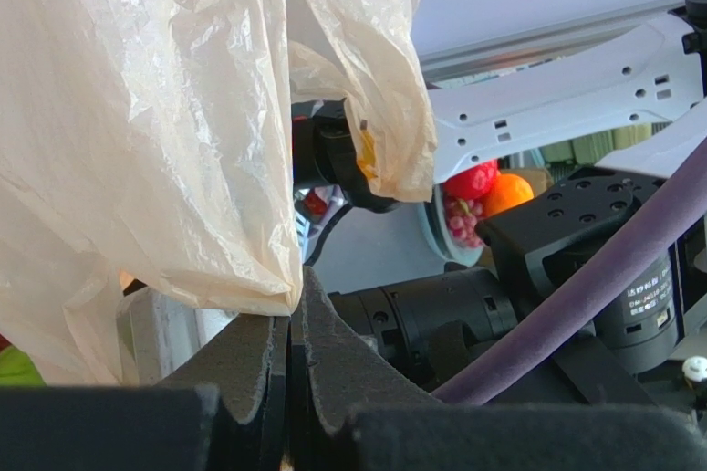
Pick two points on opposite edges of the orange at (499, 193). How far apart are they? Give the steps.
Actual span ~ 7.4 cm
Edges: (481, 201), (527, 181)
Span in pixels = sqrt((527 - 481)**2 + (201 - 181)**2) = 50 px
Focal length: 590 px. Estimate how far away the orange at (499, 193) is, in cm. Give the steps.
Depth = focal length * actual span / span in pixels = 590 * 7.4 / 50 = 87.3 cm
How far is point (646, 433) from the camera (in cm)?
3.3
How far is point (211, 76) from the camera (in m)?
0.10
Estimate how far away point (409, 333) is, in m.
0.24
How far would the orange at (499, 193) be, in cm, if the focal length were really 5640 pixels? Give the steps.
Depth = focal length * actual span / span in pixels = 5640 * 7.4 / 50 = 834.7 cm
